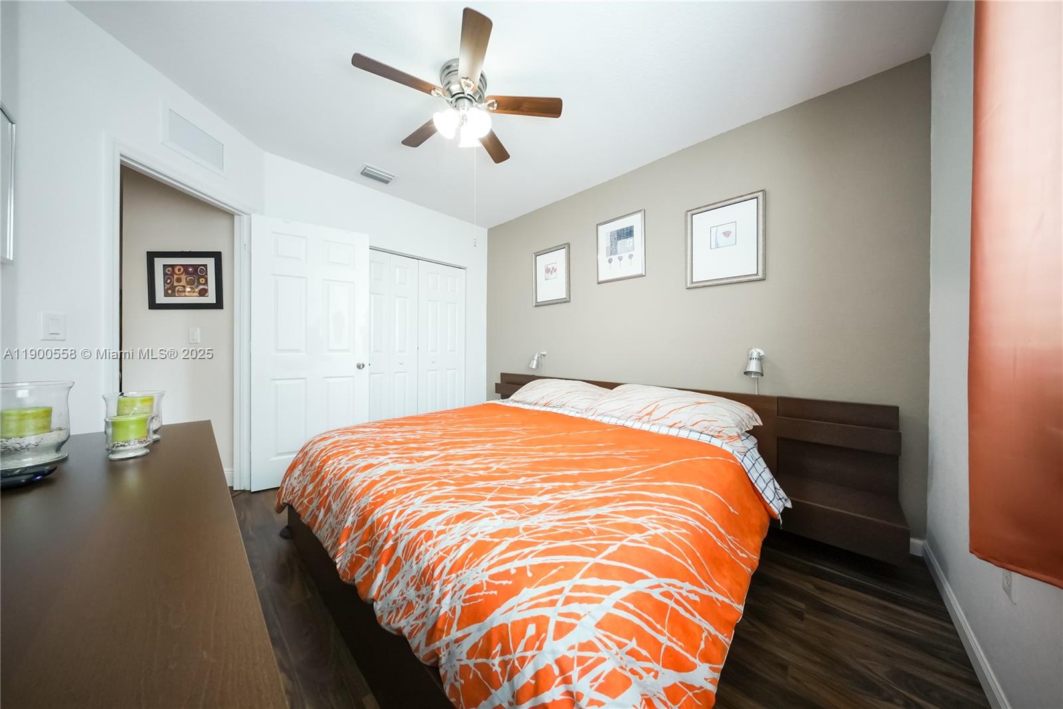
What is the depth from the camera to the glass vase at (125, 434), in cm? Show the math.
Opposite edges: (105, 437), (152, 437)
Actual size across the line of sight ≈ 11.5 cm
Size in pixels = 152 - 105 = 47 px
Focal length ≈ 300 px
Depth = focal length · actual size / size in pixels = 300 · 11.5 / 47 = 73.4 cm
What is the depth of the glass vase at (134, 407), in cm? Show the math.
Opposite edges: (105, 415), (161, 415)
Actual size across the line of sight ≈ 17.1 cm
Size in pixels = 161 - 105 = 56 px
Depth = focal length · actual size / size in pixels = 300 · 17.1 / 56 = 91.6 cm
